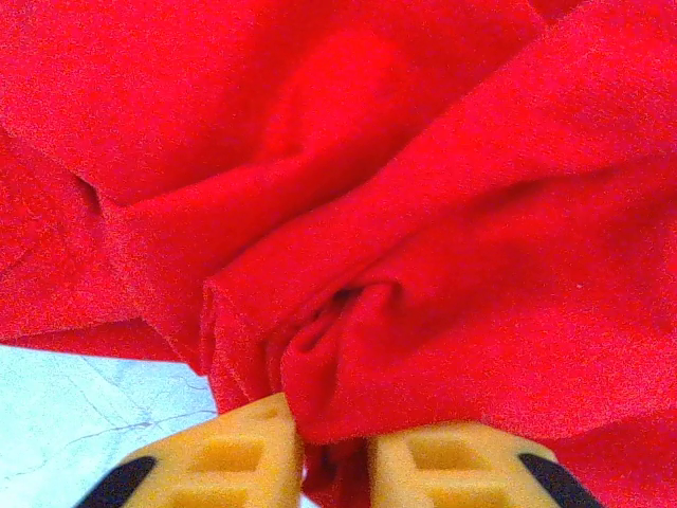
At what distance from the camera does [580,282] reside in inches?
3.47

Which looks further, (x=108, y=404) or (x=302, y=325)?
(x=108, y=404)

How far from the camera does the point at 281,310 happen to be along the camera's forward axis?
0.085 m

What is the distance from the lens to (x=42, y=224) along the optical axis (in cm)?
11.8

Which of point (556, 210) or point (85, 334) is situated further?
point (85, 334)

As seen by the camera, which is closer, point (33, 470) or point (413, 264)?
point (413, 264)

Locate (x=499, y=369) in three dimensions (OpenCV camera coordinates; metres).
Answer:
(0.031, 0.021, 0.077)

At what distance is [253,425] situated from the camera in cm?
7.3

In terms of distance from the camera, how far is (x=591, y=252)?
8.9 centimetres

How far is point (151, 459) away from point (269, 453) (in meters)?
0.018

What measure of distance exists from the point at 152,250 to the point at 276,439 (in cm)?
5.3

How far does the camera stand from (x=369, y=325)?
8.0cm

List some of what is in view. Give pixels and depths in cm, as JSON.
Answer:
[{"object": "t-shirt", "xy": [423, 213], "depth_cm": 8.5}]

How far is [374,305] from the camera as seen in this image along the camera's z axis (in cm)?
8.2

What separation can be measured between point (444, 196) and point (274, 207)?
3.7 centimetres

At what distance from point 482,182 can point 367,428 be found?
52 millimetres

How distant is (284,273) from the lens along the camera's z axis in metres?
0.087

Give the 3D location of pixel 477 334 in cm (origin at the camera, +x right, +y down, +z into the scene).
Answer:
(2.8, 1.5, 8.0)
